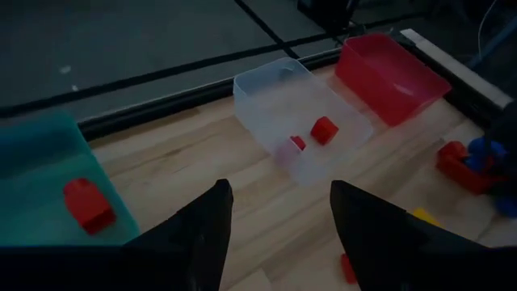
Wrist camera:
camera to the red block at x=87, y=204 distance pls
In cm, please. Approx. 26.5 centimeters.
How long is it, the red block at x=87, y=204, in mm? Approx. 61 millimeters.
